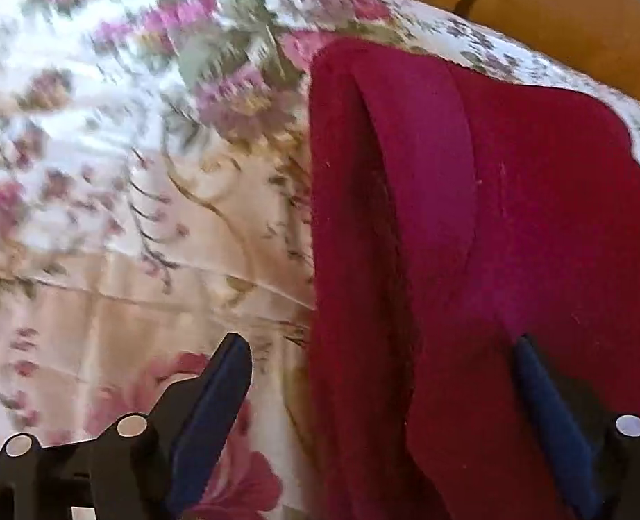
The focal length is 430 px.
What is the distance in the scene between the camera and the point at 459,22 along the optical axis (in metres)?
0.357

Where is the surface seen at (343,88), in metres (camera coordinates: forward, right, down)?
(0.170, 0.008, -0.072)

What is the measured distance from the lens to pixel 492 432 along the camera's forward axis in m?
0.097

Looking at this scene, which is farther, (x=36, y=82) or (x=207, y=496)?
(x=36, y=82)

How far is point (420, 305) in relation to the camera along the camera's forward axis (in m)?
0.123

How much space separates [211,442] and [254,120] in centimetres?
17.9

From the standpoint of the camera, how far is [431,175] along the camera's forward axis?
14.1cm

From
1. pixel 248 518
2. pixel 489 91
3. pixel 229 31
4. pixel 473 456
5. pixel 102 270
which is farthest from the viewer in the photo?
pixel 229 31

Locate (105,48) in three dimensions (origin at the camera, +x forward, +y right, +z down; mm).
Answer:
(220, -139, -126)

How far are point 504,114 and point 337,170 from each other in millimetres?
85

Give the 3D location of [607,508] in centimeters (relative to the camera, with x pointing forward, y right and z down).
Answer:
(5.2, 4.7, 4.5)

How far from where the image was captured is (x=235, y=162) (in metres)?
0.205

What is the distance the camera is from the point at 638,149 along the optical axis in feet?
1.115

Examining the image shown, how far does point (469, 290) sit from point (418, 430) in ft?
0.155

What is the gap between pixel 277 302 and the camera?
0.172 meters

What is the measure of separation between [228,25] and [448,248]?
22.7cm

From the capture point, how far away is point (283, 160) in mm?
215

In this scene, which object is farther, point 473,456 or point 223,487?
point 223,487

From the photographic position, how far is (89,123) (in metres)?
0.191

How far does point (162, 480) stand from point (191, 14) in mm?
287

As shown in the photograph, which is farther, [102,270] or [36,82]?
[36,82]

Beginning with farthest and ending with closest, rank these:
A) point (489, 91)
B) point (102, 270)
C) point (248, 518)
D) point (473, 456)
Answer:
point (489, 91) > point (102, 270) > point (248, 518) > point (473, 456)

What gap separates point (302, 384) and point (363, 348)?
0.039 metres
